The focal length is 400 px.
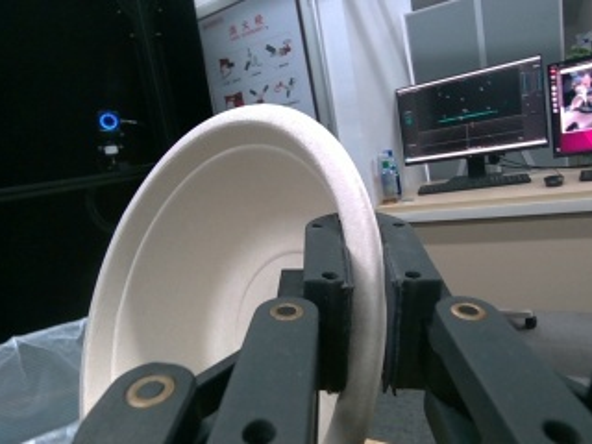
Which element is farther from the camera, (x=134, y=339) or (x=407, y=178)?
(x=407, y=178)

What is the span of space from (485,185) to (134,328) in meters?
1.569

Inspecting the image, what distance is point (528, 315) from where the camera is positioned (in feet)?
5.870

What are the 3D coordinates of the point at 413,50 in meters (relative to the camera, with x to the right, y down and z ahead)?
(0.594, -0.864, 1.987)

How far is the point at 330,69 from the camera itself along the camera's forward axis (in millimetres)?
1500

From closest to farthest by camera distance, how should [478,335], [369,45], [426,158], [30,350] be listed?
[478,335] < [30,350] < [369,45] < [426,158]

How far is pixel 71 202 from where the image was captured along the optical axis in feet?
4.561

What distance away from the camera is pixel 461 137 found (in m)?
1.678

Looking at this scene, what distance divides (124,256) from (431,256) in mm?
1430

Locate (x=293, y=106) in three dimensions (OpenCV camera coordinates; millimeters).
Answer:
(-8, -455, 1587)

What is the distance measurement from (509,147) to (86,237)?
1.641 metres

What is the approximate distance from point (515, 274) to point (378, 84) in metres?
0.909

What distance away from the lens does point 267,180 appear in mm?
168

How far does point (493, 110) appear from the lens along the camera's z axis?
5.200 feet

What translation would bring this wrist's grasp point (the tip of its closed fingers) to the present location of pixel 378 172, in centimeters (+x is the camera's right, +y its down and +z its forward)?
(31.1, -20.0, 146.1)

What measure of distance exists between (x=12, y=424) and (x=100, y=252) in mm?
1170

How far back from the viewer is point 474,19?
1.812 m

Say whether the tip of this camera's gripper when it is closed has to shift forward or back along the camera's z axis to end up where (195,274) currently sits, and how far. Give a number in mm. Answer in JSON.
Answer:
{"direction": "forward", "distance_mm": 79}

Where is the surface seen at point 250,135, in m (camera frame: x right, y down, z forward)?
(-0.018, -0.034, 0.161)

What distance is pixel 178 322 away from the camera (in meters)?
0.189

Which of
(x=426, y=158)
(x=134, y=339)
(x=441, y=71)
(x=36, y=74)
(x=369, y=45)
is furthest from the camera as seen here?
(x=441, y=71)

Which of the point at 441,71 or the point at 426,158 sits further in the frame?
the point at 441,71

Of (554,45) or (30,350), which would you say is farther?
(554,45)

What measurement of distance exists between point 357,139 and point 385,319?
148.8 centimetres

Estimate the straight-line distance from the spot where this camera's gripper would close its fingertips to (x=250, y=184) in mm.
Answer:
75

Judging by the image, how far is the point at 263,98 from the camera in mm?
1649

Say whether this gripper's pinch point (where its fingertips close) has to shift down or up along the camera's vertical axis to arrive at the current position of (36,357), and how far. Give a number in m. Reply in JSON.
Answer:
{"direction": "down", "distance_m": 0.127}
